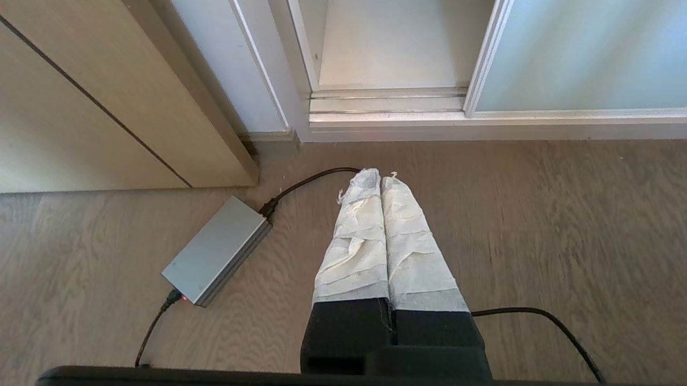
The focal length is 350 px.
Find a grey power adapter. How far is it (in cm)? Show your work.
Position in the image: (204, 266)
Edges: (181, 292), (254, 211)
Size in the image = sqrt((254 - 181)^2 + (292 - 211)^2) = 109 px
True size ≈ 20.4 cm
Distance from the camera = focal length * true size / size in the image = 350 * 20.4 / 109 = 65.5 cm
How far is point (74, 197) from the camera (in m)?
0.841
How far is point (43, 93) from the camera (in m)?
0.503
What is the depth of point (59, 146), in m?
0.639
